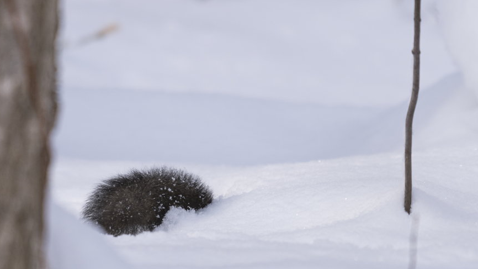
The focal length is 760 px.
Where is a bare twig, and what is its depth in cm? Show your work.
Position in the image: (96, 35)
Edge pixels: (67, 46), (118, 25)
Apparent size = sqrt((118 - 67)**2 + (46 - 25)**2) = 55 px
True size ~ 8.0 cm
Distance = focal length * true size / apparent size = 760 * 8.0 / 55 = 110.5 cm
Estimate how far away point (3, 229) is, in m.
0.75
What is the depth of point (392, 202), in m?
1.15
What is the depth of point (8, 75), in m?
0.75
